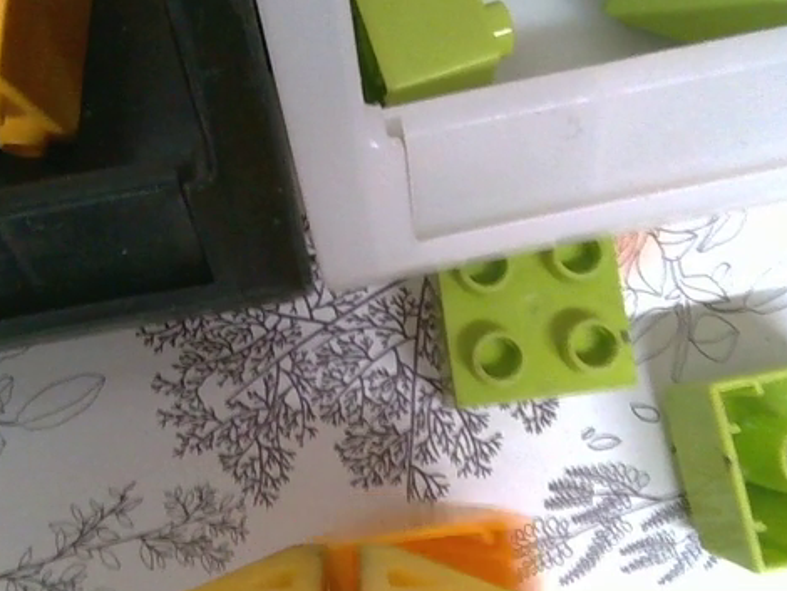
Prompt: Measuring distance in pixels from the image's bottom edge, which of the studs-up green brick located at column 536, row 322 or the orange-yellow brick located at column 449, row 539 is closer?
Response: the orange-yellow brick

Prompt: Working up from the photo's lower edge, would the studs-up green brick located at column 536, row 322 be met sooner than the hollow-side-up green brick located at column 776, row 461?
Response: no

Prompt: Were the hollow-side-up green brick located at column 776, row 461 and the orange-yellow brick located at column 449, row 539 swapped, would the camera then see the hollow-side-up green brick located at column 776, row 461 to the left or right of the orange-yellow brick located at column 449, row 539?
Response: left

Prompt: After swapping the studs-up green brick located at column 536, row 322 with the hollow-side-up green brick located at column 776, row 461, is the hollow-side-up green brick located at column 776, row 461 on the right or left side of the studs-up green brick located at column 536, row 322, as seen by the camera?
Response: left

